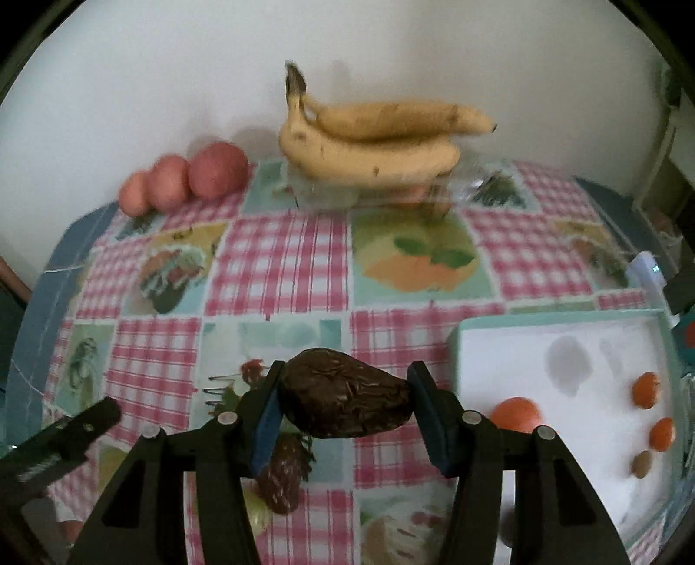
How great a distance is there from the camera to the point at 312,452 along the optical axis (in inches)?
5.89

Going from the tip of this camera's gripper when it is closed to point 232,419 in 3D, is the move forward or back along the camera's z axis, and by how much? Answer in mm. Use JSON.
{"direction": "back", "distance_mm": 59}

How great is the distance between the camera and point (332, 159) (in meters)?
0.192

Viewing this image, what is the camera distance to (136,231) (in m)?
0.284

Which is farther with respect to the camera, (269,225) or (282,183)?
(282,183)

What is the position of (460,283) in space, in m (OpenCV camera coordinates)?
(0.090, -0.012, 0.198)

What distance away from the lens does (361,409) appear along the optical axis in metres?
0.091

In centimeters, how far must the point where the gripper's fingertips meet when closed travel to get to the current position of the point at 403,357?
6.0

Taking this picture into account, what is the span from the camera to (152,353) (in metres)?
0.189

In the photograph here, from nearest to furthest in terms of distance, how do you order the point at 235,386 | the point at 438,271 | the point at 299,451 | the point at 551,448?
1. the point at 551,448
2. the point at 299,451
3. the point at 235,386
4. the point at 438,271

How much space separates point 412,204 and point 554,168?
0.317 m

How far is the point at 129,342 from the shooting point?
7.67 inches

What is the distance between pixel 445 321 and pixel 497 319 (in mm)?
40

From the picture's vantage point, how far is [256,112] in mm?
282

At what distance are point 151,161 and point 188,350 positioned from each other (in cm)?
35.9

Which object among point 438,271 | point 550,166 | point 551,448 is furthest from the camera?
point 550,166

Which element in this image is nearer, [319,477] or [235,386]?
[319,477]

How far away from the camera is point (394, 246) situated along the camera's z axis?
225 mm

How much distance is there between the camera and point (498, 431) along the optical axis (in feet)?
0.203

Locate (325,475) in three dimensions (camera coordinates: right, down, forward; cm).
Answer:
(-1.3, 11.1, 14.1)

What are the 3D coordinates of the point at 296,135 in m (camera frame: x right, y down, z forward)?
(-0.042, -0.137, 0.191)

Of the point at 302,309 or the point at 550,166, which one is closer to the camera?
the point at 302,309

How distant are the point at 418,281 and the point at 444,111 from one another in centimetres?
16.5

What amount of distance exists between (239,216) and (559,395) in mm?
346

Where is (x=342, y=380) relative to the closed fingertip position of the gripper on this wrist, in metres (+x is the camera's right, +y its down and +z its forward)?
(-0.003, -0.006, -0.034)

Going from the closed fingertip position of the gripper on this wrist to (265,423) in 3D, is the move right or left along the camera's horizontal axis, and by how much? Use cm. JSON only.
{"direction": "left", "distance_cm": 2.7}

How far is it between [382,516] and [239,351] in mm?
153
